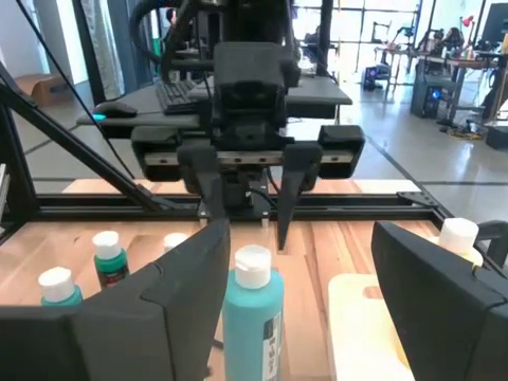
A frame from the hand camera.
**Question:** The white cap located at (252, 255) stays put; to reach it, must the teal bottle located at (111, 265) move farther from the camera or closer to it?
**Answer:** closer

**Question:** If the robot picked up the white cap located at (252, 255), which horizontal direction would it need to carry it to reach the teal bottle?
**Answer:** left

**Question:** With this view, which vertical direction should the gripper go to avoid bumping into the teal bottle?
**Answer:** up

